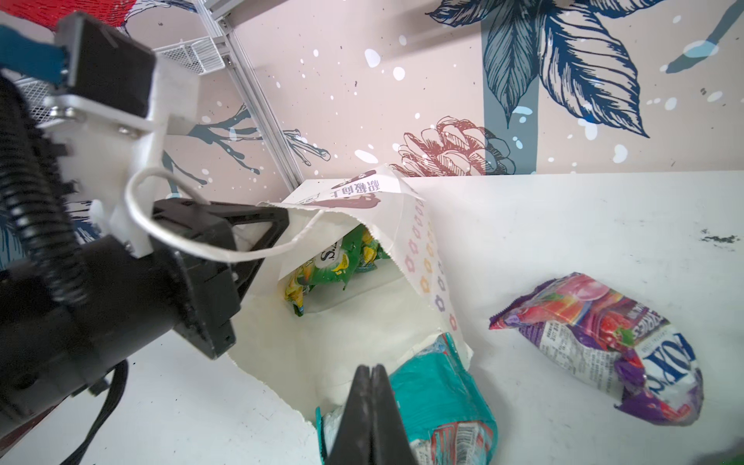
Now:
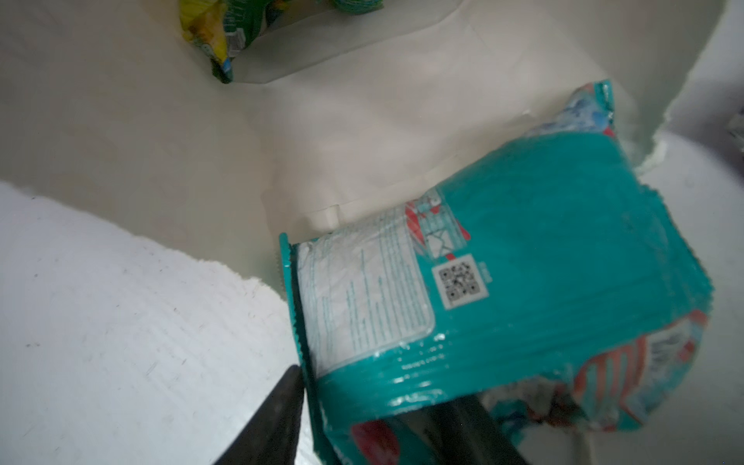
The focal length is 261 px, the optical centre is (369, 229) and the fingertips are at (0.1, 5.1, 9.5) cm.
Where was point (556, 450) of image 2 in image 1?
out of view
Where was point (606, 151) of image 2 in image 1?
[442, 359]
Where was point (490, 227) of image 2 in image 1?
[402, 389]
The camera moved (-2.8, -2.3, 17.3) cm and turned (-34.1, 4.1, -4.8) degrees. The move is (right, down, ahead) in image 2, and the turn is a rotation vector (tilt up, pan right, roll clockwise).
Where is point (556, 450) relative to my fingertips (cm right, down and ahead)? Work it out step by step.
Match in image 1: out of view, so can't triangulate
Depth ≈ 10.4 cm
Right of the camera ≈ 7.5 cm
Down from the camera ≈ 8.2 cm
From the fingertips = (right, down, depth) − fingertips = (7.5, 8.2, 10.4) − (0.1, 5.1, 9.5) = (7.4, 3.1, 0.9) cm
Between the fingers? no
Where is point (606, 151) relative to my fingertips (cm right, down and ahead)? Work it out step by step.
Match in image 1: (442, 359)
Lens distortion: small
Corrected for the turn = (442, 359) rotated by (34.1, -4.1, 4.8) degrees = (412, 198)
Parallax in x = 412 − 606 = -194 px
Pixels from centre = 412 − 369 = 43 px
Depth = (focal length × move right − pixels from centre × move ahead) ÷ parallax = (261 × (-2.8) − 43 × 17.3) ÷ (-194) = (-730.8 − 743.9) ÷ (-194) = -1474.7 ÷ (-194) = 7.6 cm
Right of the camera ≈ 6.9 cm
Down from the camera ≈ -2.1 cm
From the fingertips = (right, down, depth) − fingertips = (6.9, -2.1, 7.6) − (0.1, 5.1, 9.5) = (6.8, -7.2, -1.9) cm
Between the fingers? no
